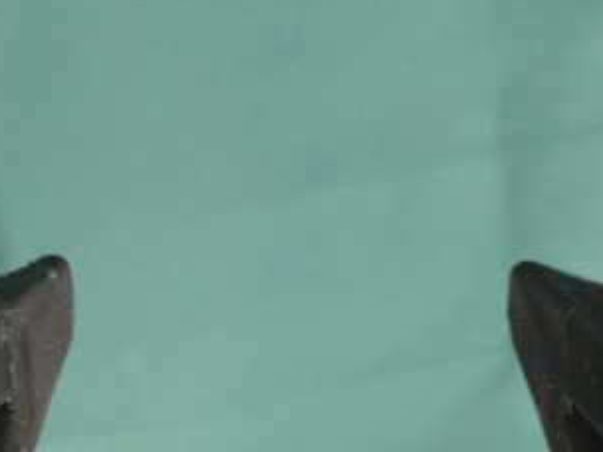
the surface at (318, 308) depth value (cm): 44
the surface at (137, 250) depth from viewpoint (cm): 42
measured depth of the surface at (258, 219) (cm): 43
